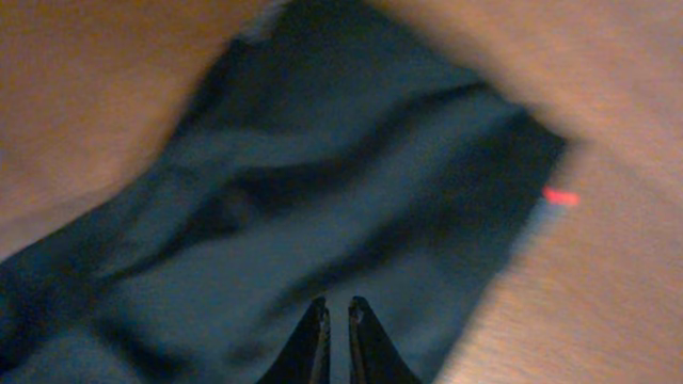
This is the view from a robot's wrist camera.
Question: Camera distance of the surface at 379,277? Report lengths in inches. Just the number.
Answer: 8.1

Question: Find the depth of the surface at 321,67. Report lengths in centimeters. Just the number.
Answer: 20.8

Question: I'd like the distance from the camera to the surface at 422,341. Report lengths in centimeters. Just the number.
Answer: 20.6

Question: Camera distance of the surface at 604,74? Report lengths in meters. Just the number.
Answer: 0.237

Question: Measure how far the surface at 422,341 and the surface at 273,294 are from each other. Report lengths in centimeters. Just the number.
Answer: 9.2

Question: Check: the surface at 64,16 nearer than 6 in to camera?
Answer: Nope.

